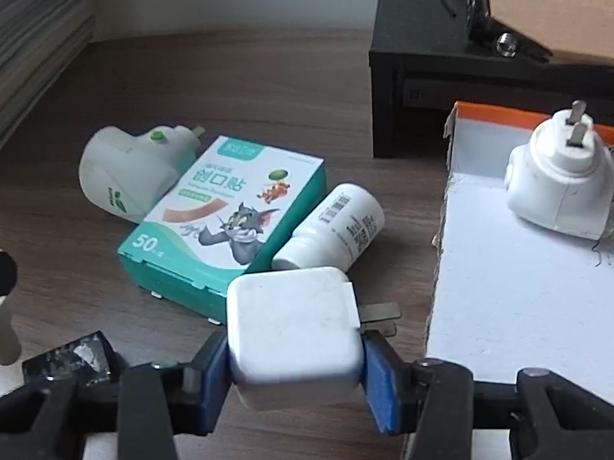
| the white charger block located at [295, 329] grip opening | 3.6 cm. |
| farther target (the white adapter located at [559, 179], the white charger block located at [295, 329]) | The white adapter. |
